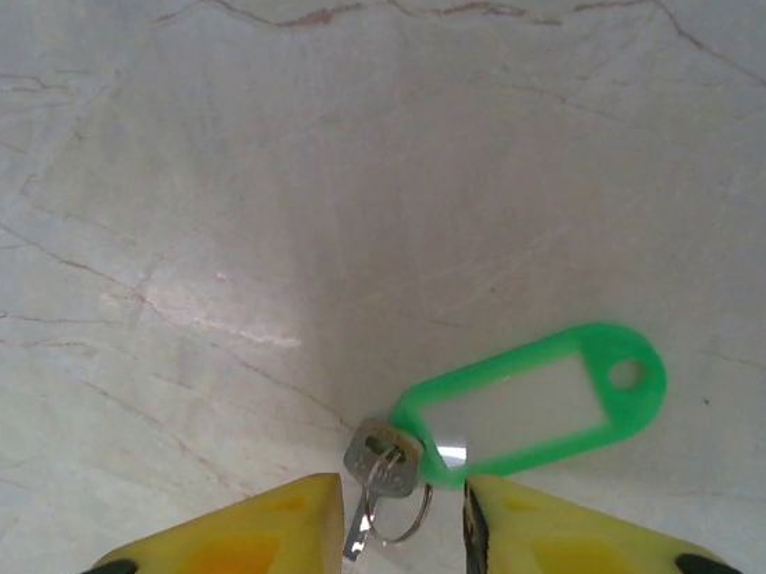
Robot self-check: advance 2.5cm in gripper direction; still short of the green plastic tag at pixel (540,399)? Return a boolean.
False

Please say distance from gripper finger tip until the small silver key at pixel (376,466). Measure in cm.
0.9cm.

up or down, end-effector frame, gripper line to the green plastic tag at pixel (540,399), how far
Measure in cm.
Up 1.4cm.

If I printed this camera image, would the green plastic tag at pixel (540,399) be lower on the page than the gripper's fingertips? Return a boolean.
False.

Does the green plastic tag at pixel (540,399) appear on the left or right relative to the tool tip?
Right.

